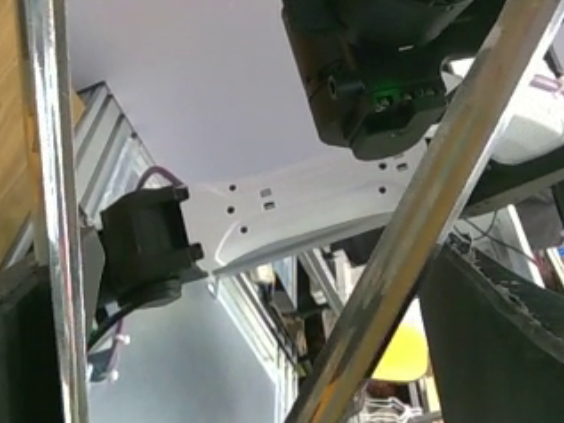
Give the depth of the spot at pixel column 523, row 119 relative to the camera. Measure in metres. 0.453 m.
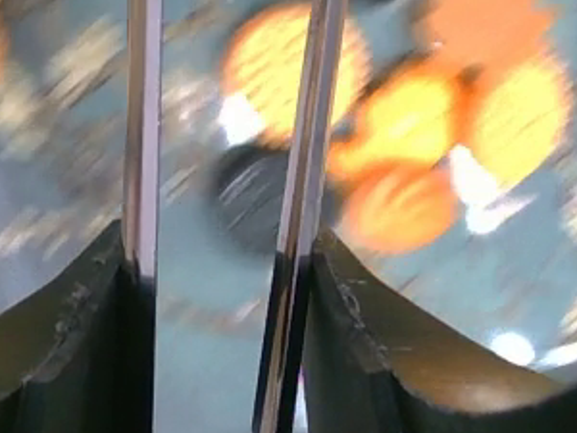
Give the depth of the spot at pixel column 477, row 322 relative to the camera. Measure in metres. 0.323 m.
